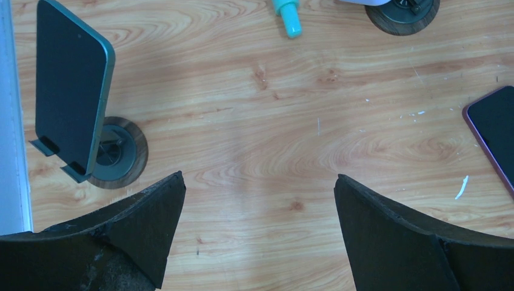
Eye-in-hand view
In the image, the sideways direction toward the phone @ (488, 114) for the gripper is right.
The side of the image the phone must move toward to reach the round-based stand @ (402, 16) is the left.
